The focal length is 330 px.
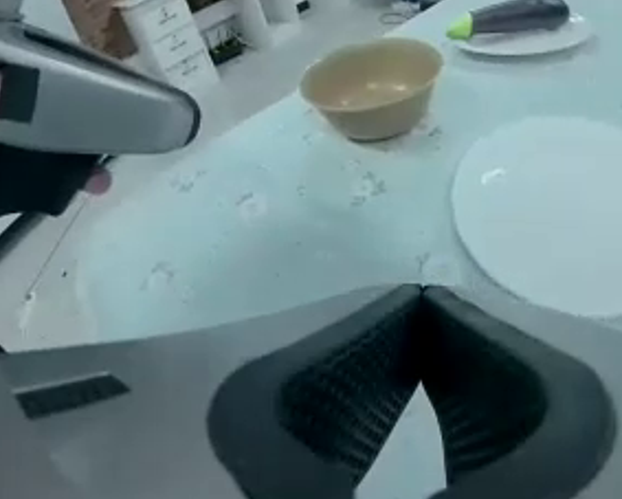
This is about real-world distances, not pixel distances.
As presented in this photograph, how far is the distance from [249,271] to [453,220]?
0.127 meters

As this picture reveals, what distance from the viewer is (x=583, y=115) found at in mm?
184

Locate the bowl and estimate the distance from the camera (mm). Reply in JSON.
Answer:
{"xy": [372, 84], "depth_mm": 276}

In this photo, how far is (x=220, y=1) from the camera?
7.379 feet

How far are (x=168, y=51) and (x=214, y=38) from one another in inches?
26.53

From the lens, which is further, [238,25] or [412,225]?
[238,25]

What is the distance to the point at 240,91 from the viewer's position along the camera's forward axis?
6.713 ft

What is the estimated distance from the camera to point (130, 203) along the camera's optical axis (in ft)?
0.974

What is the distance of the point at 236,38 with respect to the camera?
2510 millimetres

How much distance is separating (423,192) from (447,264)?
5.5cm

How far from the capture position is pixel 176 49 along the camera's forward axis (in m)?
1.946

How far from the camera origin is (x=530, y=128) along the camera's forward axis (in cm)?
19.3

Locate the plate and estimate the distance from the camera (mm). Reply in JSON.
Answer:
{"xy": [579, 212], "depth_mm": 151}

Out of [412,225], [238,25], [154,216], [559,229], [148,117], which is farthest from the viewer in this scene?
[238,25]

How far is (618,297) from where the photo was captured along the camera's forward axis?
12.1 centimetres

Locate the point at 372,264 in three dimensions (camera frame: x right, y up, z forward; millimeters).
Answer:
(34, -9, 193)

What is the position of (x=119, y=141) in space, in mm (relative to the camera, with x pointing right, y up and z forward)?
(-72, 34, 120)

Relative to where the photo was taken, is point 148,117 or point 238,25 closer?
point 148,117
